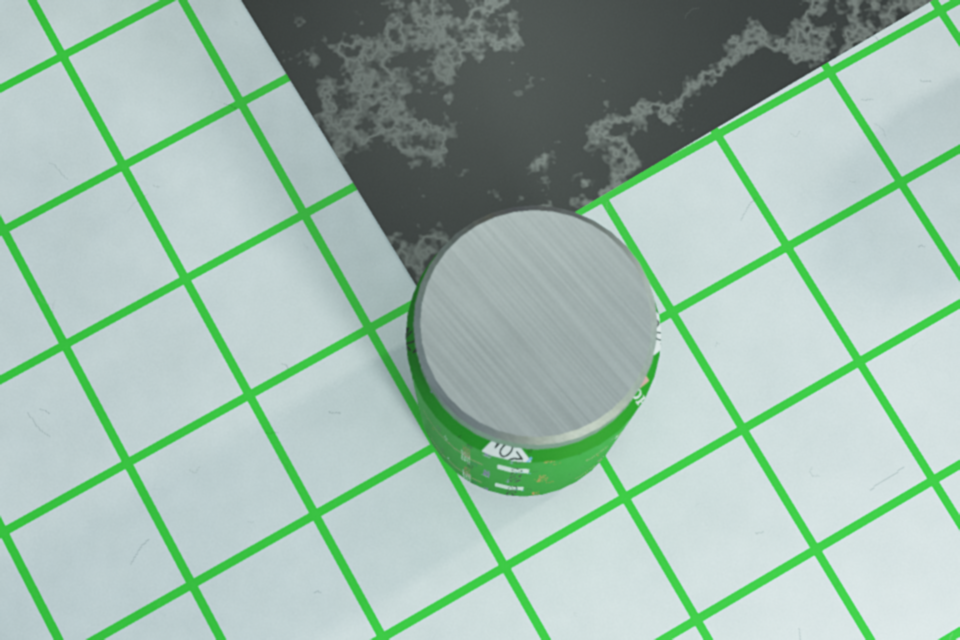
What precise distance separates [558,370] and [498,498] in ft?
0.46

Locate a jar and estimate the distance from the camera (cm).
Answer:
(531, 348), 46.7 cm

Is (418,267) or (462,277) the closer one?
(462,277)

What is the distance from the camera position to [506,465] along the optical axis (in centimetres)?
49.7

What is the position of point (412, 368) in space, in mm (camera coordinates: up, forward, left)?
(-14, 485, 20)

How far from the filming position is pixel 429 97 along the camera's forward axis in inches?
24.65

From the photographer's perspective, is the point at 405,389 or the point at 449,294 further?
the point at 405,389

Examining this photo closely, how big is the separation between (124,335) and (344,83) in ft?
0.41

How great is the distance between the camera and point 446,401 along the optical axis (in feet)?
1.53

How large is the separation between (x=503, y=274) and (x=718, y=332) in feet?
0.53

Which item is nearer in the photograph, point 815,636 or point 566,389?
point 566,389

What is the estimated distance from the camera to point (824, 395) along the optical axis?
60.5 cm

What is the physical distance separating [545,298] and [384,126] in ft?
0.58

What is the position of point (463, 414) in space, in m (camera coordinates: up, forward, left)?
(-0.027, 0.464, 0.005)

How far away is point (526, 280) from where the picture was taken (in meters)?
0.47

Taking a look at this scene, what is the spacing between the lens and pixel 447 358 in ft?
1.53

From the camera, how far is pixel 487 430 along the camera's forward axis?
0.46 metres

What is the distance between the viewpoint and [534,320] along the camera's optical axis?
1.537 feet
